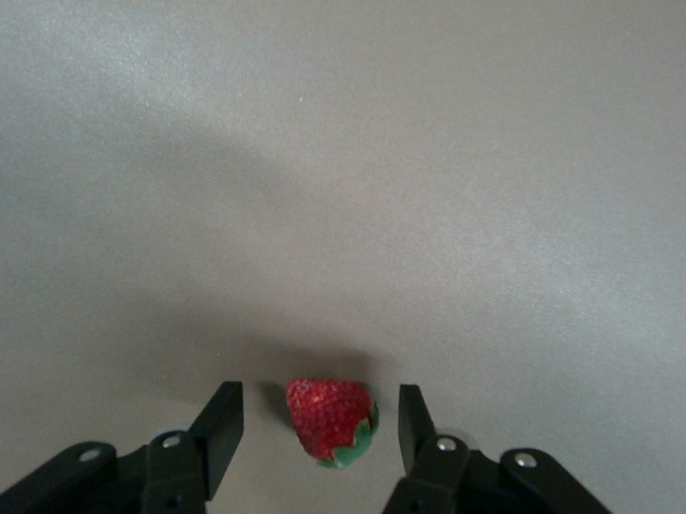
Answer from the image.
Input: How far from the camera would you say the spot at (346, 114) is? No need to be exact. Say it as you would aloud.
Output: sixteen centimetres
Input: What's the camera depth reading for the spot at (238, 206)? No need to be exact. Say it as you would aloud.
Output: sixteen centimetres
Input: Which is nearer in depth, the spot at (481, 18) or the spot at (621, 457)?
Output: the spot at (481, 18)
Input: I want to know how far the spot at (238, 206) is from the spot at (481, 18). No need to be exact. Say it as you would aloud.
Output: twelve centimetres
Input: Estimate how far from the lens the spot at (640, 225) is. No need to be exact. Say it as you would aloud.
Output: seventeen centimetres
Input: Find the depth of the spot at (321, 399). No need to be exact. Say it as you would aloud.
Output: fifteen centimetres
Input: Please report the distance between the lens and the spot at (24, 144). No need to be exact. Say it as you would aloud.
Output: fifteen centimetres
